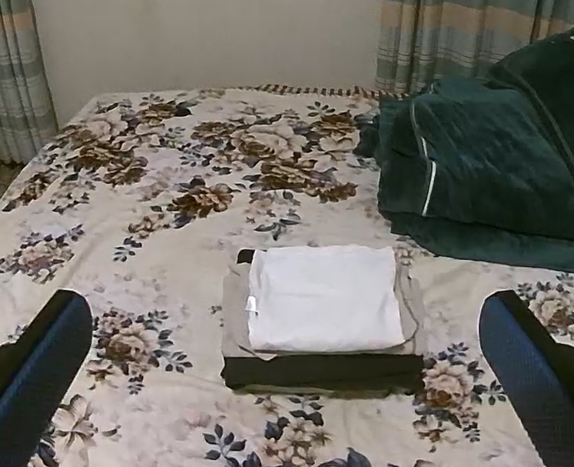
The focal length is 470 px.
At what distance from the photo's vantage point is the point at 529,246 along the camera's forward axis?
91.9 centimetres

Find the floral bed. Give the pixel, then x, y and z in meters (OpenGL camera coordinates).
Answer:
(204,218), at (-0.190, 0.032, -1.078)

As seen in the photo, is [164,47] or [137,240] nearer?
[137,240]

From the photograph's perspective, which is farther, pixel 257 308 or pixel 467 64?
pixel 467 64

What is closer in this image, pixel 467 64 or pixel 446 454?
pixel 446 454

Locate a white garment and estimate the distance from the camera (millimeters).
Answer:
[324,308], 713 millimeters

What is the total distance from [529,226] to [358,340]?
501mm

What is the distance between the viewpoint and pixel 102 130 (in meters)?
1.429

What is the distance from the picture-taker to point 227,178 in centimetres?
120.2

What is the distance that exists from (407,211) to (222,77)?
1.046 meters

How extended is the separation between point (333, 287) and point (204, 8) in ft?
4.278

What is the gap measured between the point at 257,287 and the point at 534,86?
83.7cm

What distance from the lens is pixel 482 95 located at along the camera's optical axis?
104.1 centimetres

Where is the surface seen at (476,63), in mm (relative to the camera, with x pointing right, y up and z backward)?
(665, 571, -1480)

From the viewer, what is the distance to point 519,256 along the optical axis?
917 mm

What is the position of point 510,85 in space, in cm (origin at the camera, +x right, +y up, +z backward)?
(57.9, 36.1, -108.0)

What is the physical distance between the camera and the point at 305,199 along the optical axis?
44.90 inches

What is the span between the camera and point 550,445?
9.1cm

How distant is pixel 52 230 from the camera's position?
41.41 inches

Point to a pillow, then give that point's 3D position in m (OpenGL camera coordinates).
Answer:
(542, 157), at (0.541, 0.144, -0.892)
